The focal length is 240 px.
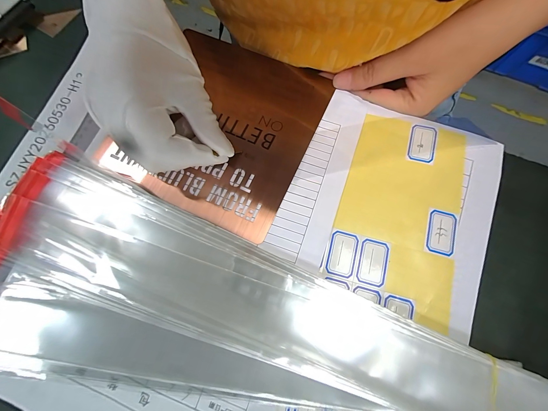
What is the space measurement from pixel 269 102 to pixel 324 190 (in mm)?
91

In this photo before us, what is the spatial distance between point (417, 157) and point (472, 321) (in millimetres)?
119

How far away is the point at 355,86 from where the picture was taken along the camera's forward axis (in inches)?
7.88

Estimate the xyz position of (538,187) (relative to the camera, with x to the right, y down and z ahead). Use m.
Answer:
(0.198, -0.013, 0.179)

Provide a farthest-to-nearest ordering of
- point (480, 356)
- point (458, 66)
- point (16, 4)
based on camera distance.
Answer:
point (16, 4), point (458, 66), point (480, 356)

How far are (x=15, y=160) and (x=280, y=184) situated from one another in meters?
0.217

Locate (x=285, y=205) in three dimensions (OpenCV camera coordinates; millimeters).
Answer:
(9, 0, 181)

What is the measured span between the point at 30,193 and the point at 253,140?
0.172 metres

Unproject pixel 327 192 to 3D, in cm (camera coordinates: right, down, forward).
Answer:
(4.1, -1.0, 18.1)

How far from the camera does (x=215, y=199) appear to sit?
185 millimetres

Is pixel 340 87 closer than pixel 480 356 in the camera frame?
No

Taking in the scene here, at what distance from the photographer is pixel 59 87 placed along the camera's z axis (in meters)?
0.211

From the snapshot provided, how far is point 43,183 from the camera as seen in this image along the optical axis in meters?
0.181

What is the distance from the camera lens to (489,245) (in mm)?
167

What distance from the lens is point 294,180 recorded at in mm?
186

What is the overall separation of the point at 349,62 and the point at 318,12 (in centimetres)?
4.2

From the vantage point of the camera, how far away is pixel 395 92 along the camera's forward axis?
0.198m

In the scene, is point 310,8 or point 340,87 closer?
point 310,8

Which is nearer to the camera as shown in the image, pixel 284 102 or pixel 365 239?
pixel 365 239

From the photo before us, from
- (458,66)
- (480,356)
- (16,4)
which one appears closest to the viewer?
(480,356)

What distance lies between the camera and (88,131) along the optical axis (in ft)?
0.668

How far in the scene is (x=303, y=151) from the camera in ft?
0.627

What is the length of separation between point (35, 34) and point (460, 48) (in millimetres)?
370
